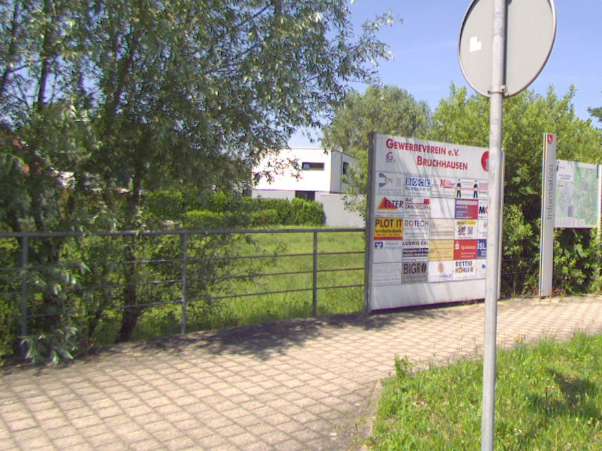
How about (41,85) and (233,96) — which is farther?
(41,85)

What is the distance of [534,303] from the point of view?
8721 mm

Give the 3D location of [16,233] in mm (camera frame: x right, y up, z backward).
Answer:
(-2313, -61, -5664)

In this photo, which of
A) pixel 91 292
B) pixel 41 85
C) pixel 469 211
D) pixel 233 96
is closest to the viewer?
pixel 91 292

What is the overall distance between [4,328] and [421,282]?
4.59m

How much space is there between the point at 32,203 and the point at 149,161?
1.11 m

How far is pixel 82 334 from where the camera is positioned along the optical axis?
33.3 ft

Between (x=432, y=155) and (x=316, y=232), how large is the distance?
182cm

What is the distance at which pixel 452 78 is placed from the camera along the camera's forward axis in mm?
10671

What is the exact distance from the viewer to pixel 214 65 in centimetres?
673

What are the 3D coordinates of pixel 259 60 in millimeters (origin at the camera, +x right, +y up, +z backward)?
(-371, 1508, -6176)

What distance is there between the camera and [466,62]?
3.23m

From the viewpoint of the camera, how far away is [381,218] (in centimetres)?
756

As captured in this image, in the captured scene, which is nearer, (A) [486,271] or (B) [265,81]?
(B) [265,81]

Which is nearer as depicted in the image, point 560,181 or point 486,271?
point 486,271

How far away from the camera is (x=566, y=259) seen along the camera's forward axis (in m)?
9.39

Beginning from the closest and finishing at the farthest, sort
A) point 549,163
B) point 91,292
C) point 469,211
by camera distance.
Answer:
1. point 91,292
2. point 469,211
3. point 549,163

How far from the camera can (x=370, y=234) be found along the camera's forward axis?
7.59 meters

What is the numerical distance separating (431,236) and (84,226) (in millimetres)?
4134

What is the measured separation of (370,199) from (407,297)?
133cm

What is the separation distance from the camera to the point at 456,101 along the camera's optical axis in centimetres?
1145

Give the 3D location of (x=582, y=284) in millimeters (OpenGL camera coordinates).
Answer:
(4633, -933, -10126)

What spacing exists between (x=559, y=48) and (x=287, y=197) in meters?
52.4
